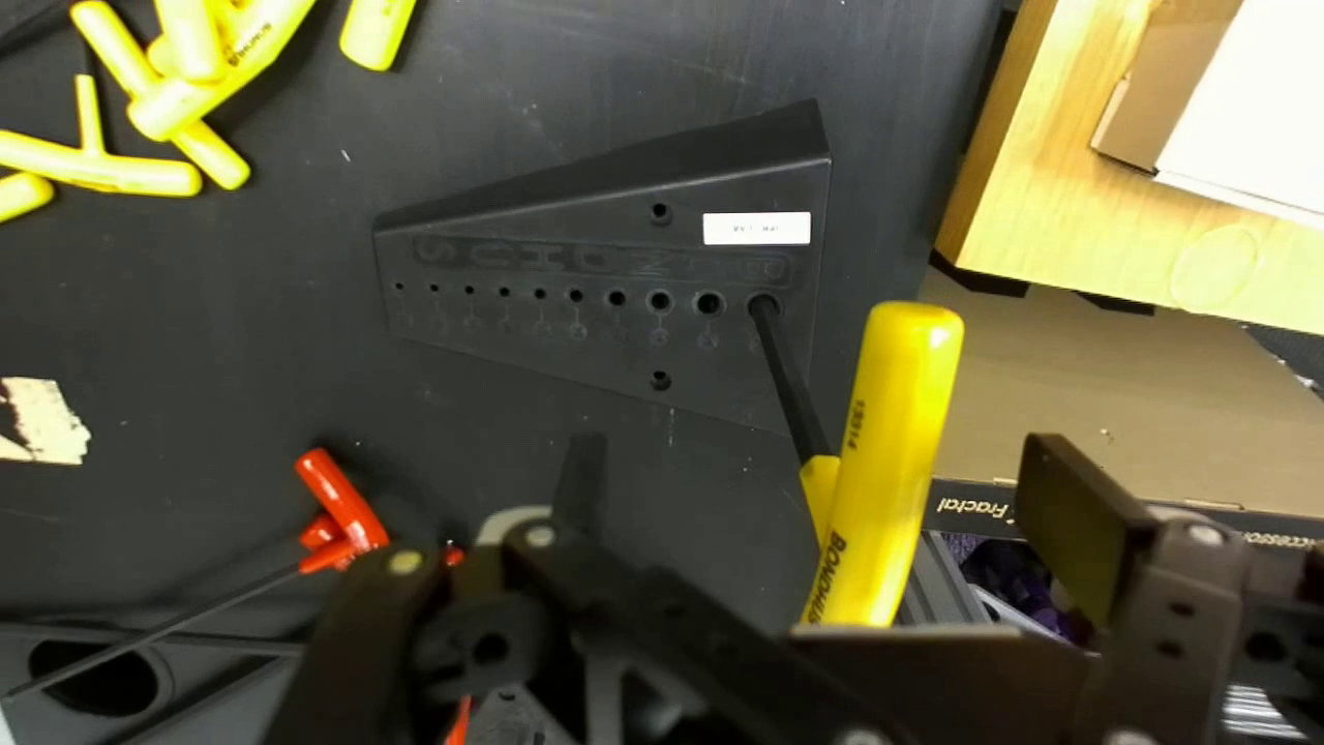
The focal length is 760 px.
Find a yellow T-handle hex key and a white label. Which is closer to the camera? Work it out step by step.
Yellow T-handle hex key: at (866, 487), depth ~ 16.0 cm
White label: at (732, 229), depth ~ 30.7 cm
Compare the depths: 16.0 < 30.7
Answer: yellow T-handle hex key
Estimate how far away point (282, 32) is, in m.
0.286
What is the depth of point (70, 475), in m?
0.397
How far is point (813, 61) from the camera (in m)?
0.321
